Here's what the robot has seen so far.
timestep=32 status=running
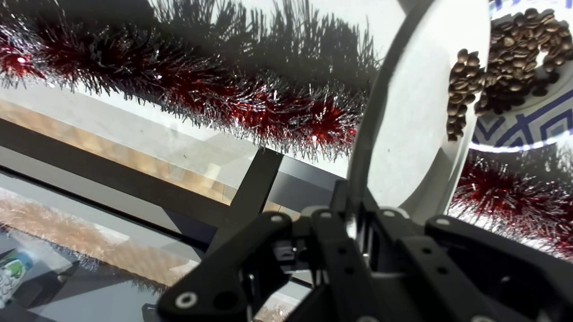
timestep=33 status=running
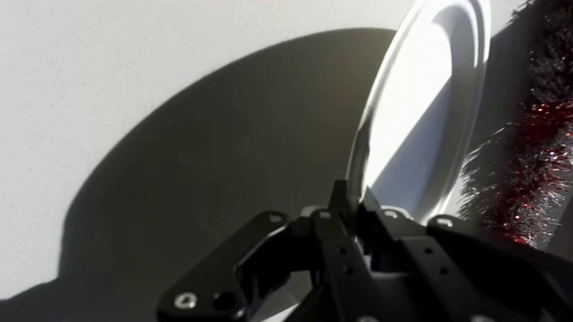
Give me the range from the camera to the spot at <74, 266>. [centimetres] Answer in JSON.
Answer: {"answer_cm": 19.3}
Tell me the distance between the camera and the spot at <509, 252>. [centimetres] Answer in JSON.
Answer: {"answer_cm": 10.3}
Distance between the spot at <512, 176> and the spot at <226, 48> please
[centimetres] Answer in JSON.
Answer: {"answer_cm": 36.7}
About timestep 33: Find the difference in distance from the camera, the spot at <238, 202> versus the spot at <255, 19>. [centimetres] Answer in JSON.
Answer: {"answer_cm": 4.1}
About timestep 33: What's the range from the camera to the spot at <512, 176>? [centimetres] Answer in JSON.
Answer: {"answer_cm": 38.5}
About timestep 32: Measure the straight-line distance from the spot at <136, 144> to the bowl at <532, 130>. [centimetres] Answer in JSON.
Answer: {"answer_cm": 114.5}
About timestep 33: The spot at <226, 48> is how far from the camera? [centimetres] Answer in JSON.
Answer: {"answer_cm": 18.6}
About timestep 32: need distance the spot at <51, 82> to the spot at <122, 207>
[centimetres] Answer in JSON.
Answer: {"answer_cm": 20.0}
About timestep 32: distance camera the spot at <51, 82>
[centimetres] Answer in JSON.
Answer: {"answer_cm": 40.1}
